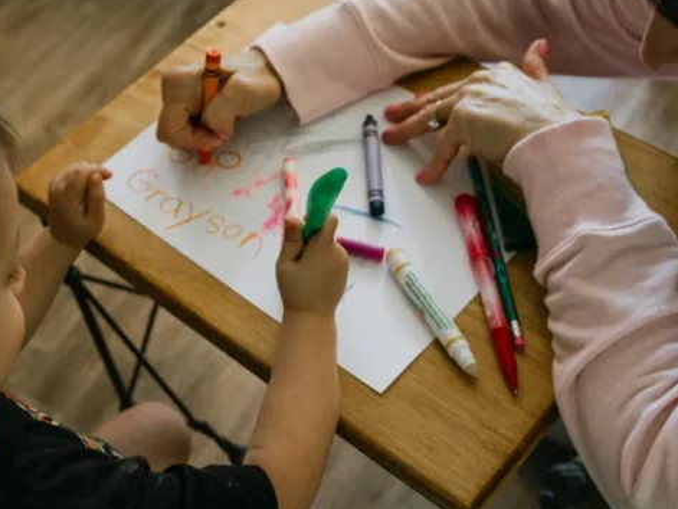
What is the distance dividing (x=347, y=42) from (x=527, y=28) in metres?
0.19

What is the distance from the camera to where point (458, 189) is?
0.86 m

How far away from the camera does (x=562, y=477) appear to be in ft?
4.22

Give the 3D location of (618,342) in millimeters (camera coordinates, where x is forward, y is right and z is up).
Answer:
(703, 195, -62)

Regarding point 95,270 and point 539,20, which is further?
point 95,270

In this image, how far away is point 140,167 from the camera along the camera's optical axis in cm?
89

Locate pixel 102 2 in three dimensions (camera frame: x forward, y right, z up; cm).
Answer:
(206, -50, 54)

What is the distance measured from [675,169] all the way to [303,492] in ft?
1.37

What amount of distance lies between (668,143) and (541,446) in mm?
652

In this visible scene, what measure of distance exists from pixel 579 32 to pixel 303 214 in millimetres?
348

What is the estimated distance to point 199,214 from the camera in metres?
0.85

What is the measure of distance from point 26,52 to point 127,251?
131 centimetres

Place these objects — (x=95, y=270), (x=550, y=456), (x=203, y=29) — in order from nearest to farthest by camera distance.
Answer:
(x=203, y=29) < (x=550, y=456) < (x=95, y=270)

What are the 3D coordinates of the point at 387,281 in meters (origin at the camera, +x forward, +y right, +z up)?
(0.80, 0.04, -0.02)

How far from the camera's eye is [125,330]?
1567mm

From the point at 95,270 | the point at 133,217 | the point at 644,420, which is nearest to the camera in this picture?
the point at 644,420

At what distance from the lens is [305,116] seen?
35.9 inches

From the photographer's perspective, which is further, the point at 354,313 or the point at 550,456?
the point at 550,456

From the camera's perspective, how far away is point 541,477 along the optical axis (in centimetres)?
138

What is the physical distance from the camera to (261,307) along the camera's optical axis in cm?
79

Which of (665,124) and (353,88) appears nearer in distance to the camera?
(353,88)

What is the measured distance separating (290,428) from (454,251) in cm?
21

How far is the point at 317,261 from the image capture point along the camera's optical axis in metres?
0.74
